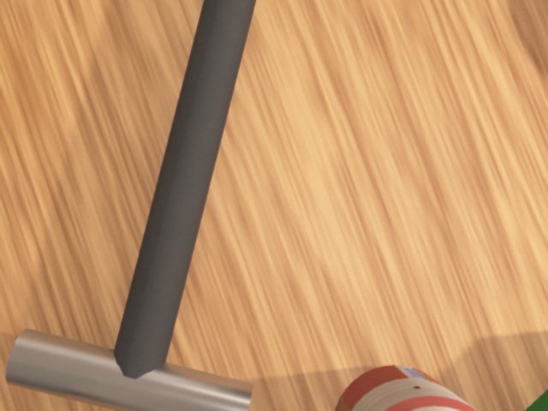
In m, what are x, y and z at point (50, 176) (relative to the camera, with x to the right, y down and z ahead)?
(-0.111, -0.014, 0.345)

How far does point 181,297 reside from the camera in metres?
0.326

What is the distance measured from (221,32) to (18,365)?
0.178 meters

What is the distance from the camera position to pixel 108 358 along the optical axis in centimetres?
31.7

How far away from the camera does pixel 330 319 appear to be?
0.340 metres

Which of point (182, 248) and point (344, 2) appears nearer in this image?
point (182, 248)

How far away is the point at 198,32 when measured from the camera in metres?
0.330

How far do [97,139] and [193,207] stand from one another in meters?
0.066

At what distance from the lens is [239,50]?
331 millimetres

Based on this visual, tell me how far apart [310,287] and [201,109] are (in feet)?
0.332

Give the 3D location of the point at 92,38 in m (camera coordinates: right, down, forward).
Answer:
(-0.092, -0.085, 0.351)

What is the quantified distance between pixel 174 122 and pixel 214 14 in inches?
2.14

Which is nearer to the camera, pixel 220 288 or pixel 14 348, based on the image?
pixel 14 348

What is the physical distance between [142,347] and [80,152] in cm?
10.3

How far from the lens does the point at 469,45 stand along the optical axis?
1.150ft

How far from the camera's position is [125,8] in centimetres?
35.2

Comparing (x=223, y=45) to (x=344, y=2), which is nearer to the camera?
(x=223, y=45)

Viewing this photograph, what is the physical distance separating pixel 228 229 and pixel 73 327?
0.089m

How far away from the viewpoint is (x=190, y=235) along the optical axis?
0.323 metres

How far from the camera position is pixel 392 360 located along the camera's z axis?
13.31 inches

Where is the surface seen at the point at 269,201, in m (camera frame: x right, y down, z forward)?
(-0.002, -0.002, 0.344)
